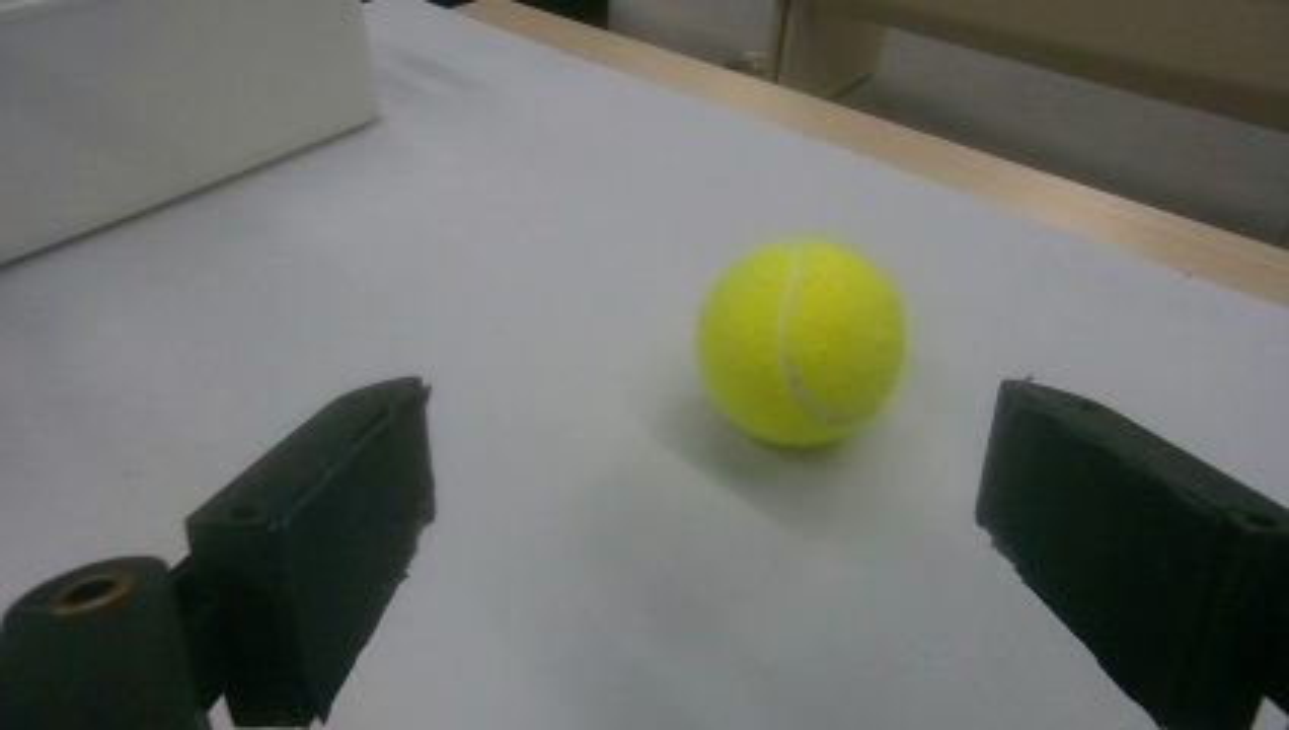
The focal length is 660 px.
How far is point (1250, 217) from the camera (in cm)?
168.1
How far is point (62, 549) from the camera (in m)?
0.199
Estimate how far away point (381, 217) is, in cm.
32.3
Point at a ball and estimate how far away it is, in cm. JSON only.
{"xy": [801, 339], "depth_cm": 18.9}
